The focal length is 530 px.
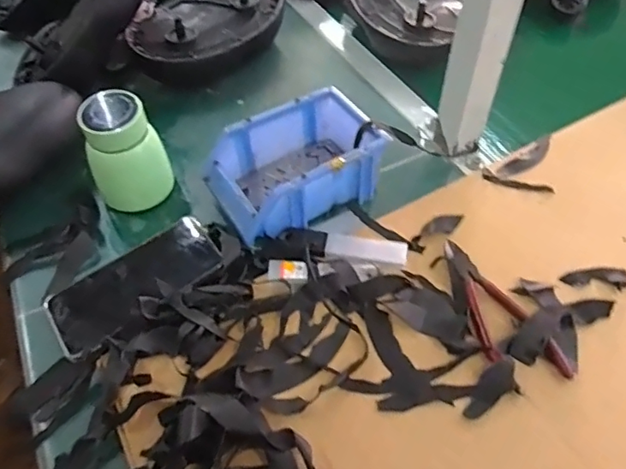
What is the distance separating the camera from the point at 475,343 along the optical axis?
46.6 centimetres

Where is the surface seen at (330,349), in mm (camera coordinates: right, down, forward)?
(15, 102, 477)

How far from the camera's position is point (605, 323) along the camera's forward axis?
487mm

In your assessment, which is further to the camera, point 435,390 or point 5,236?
point 5,236

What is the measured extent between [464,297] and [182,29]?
517 mm

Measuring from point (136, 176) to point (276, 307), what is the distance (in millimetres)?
214

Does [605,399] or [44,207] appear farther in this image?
[44,207]

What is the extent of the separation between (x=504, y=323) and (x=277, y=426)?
21.7cm

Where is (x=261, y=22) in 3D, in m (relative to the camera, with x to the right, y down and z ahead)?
(-0.075, -0.311, 0.750)

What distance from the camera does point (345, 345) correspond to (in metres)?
0.477

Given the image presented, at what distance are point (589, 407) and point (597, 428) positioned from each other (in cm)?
1.6

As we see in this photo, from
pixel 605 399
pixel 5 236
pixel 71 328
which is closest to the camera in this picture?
pixel 605 399

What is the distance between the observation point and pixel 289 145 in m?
0.630

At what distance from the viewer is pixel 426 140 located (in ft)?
2.175

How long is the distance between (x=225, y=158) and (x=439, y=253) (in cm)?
25.3

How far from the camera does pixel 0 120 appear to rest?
582mm

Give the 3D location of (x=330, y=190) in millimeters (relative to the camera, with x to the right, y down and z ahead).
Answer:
(18, -48, 557)

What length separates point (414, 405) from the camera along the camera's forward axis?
1.468 ft

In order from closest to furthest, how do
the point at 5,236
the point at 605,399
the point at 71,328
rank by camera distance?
1. the point at 605,399
2. the point at 71,328
3. the point at 5,236

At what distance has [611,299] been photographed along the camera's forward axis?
49.6 cm

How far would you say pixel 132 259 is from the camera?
529mm

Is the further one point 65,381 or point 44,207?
point 44,207

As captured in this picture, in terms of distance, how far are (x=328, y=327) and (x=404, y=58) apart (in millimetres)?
439
